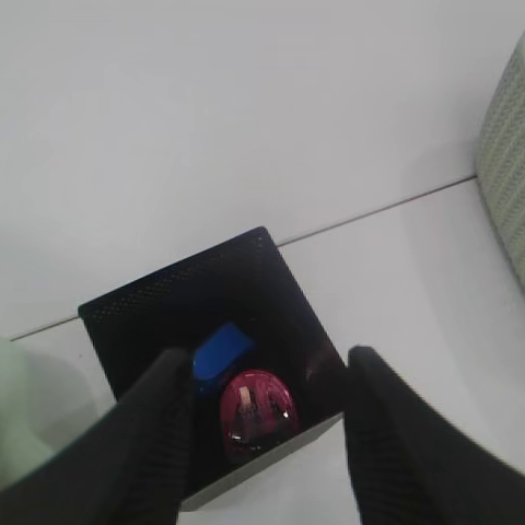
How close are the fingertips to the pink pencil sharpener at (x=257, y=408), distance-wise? 2.2 inches
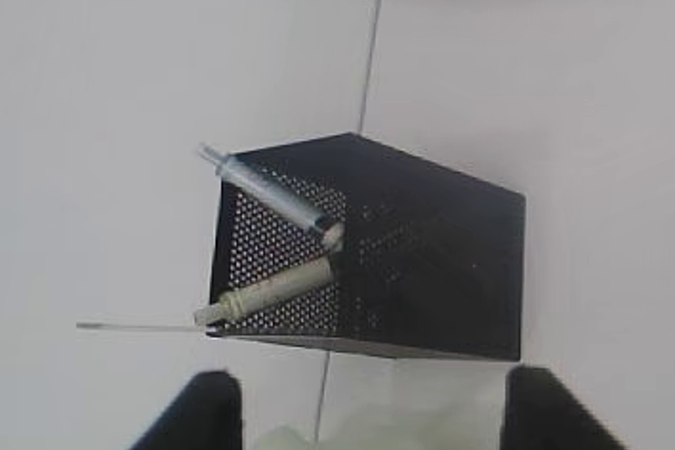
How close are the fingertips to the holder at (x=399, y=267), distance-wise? 8.3 inches
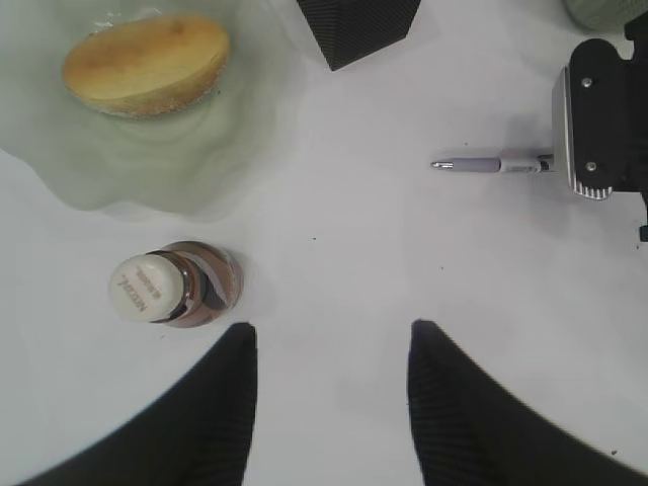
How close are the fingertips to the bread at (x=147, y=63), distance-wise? 11.6 inches
